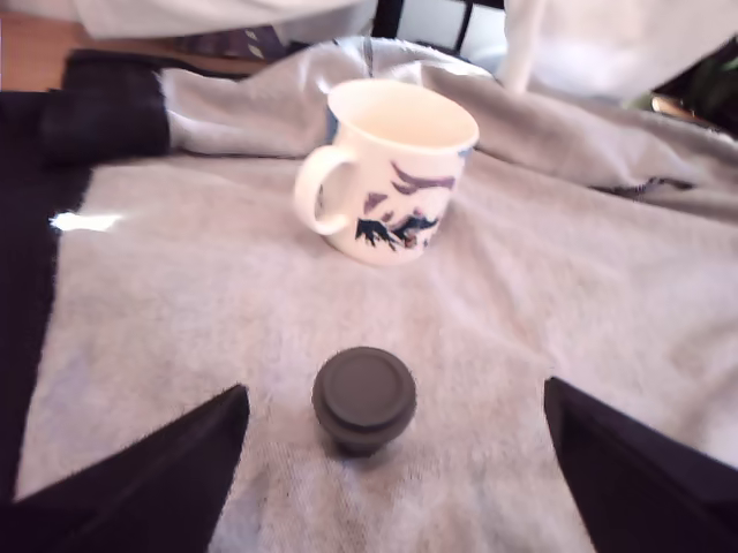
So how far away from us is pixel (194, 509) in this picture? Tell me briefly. Approximately 0.10 meters.
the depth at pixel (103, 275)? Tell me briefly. 0.24 meters.
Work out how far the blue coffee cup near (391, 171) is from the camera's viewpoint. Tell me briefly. Looks like 0.25 meters.
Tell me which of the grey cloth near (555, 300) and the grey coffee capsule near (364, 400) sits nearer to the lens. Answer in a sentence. The grey coffee capsule is the nearer one.
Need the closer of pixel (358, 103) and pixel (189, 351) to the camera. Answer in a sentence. I'd say pixel (189, 351).
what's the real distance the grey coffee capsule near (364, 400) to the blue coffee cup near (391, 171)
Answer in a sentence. They're about 0.12 meters apart.
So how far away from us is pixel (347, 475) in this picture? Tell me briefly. 0.19 meters from the camera.
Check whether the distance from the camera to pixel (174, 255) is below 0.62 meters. Yes.
